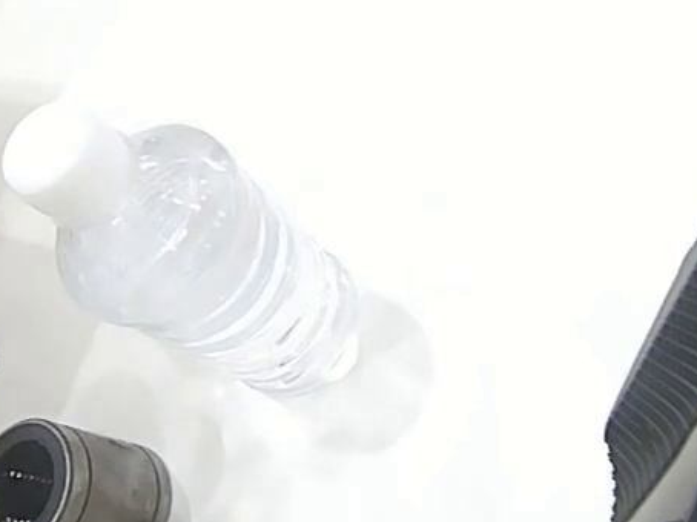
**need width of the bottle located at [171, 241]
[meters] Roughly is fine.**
About 0.06 metres

